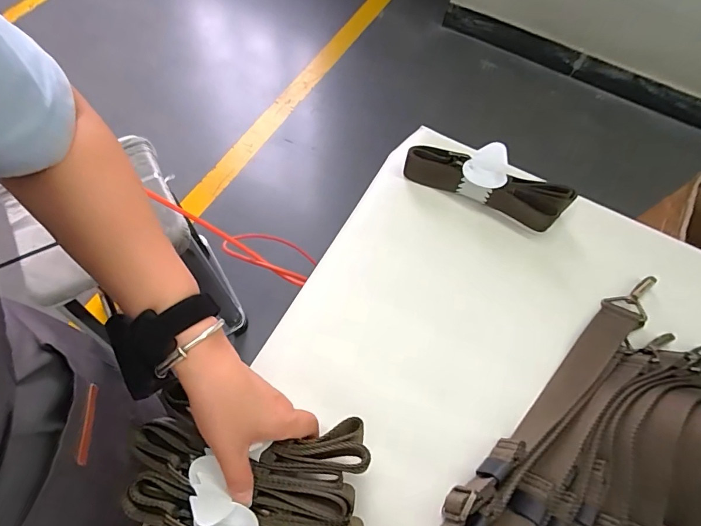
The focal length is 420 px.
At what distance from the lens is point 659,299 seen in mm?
508

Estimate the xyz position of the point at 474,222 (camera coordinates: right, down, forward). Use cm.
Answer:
(15.0, -5.0, 52.9)

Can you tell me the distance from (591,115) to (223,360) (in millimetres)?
1909

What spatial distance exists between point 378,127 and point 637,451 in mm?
1475

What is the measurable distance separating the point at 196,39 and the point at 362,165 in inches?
50.80

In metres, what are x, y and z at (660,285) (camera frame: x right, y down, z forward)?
(0.347, 0.026, 0.508)

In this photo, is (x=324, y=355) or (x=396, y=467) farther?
(x=324, y=355)

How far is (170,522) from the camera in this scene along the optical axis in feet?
1.07

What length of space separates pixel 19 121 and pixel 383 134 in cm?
155.0

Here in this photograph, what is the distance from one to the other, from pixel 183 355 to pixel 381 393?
0.727 ft

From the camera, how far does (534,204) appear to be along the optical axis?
507mm

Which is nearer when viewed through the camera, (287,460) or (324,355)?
(287,460)

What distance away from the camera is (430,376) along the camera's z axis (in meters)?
0.45

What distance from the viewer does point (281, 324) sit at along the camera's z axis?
0.45 m

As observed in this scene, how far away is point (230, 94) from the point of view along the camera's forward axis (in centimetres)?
208.4

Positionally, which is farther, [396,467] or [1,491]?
[396,467]

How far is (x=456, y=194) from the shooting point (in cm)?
54.0

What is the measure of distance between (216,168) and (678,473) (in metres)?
1.49

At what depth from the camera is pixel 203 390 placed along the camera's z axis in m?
0.29

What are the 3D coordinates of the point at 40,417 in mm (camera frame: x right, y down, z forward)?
(-256, 127, 322)

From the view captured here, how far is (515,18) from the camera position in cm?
181.7

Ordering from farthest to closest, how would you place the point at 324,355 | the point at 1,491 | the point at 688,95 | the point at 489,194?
the point at 688,95, the point at 489,194, the point at 324,355, the point at 1,491

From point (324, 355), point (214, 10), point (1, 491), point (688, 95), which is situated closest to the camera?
point (1, 491)
